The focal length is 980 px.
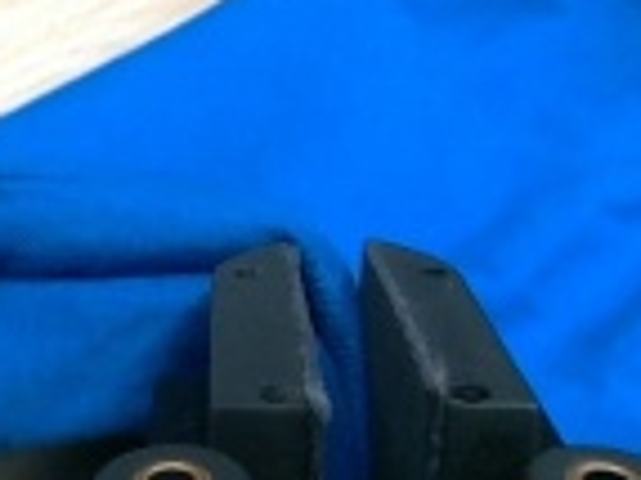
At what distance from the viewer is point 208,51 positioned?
0.799 ft

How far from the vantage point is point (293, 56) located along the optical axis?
25.0 centimetres

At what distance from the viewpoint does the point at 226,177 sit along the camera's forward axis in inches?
8.53

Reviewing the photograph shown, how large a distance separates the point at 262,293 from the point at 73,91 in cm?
13.9

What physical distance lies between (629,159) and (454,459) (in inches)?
7.42

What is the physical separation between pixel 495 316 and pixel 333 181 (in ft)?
0.159

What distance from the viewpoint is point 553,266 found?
8.67 inches

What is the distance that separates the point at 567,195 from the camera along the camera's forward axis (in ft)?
0.779

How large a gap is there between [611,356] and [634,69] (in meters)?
0.107

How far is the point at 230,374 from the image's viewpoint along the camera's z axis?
8.2cm

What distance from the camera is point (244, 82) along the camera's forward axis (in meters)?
0.239

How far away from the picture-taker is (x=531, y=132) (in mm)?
251

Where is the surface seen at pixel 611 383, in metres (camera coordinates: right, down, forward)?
(0.058, 0.029, 0.198)

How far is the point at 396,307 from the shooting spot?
3.76 inches

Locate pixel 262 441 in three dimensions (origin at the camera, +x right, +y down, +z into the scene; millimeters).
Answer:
(-5, 16, 78)

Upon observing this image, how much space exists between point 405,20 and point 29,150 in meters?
0.115

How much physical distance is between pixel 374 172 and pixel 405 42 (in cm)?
5.2

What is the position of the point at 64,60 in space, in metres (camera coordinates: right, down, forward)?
(-0.064, -0.044, 0.238)
